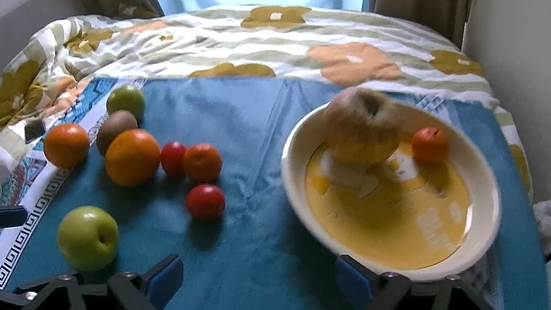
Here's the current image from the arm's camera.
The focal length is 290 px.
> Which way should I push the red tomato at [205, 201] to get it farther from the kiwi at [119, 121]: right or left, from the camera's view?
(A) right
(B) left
(A) right
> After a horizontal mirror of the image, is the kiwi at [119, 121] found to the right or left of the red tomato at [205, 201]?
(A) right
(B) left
(A) right
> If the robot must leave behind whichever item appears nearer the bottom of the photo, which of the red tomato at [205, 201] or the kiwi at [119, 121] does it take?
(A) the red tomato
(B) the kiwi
(B) the kiwi
